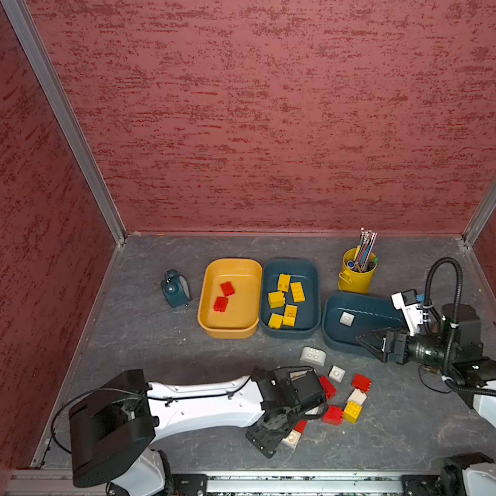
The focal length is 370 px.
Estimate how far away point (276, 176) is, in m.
1.098
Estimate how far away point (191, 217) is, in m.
1.236
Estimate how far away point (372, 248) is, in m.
1.026
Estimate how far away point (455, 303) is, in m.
0.628
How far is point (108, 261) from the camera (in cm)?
122.7
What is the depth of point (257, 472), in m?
0.787
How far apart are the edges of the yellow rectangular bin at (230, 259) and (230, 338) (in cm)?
23.7
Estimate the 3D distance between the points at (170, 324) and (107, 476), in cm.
57.4
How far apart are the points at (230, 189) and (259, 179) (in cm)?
10.0
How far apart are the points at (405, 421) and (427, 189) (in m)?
0.690
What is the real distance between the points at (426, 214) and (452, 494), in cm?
83.0
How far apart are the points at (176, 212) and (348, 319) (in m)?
0.661
